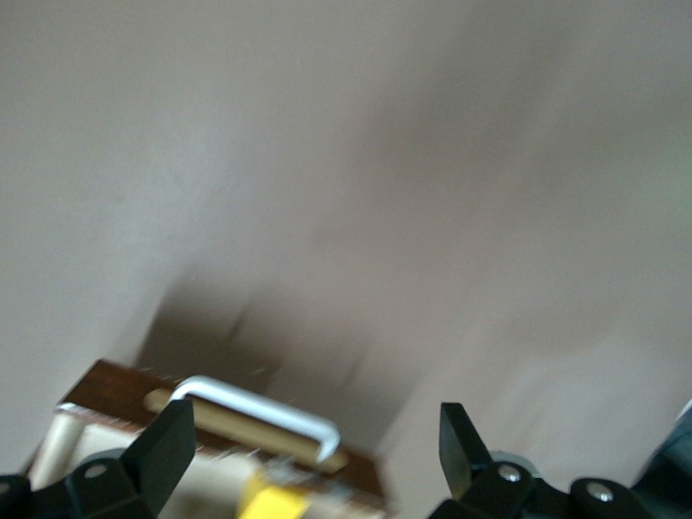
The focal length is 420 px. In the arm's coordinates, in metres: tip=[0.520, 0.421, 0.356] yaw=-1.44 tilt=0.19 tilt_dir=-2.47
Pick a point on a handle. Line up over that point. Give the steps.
Handle: pixel (212, 389)
Where the gripper would land: (307, 229)
Error right in the picture ≈ -0.097 m
Error up in the picture ≈ -0.121 m
Picture right, in the arm's axes = (cos(yaw), sin(yaw)) = (cos(-1.44), sin(-1.44)) = (0.130, -0.991)
Picture up, in the arm's axes = (-sin(yaw), cos(yaw)) = (0.991, 0.130)
Move = error right · picture right + error up · picture up = -0.097 · (0.130, -0.991) + (-0.121) · (0.991, 0.130) = (-0.133, 0.080) m
New position = tip + move = (0.520, 0.421) + (-0.133, 0.080) = (0.387, 0.501) m
Length of the move = √((-0.133)² + 0.080²) = 0.155 m
Lined up before moving (within 0.02 m)? 0.155 ≥ 0.02, so no
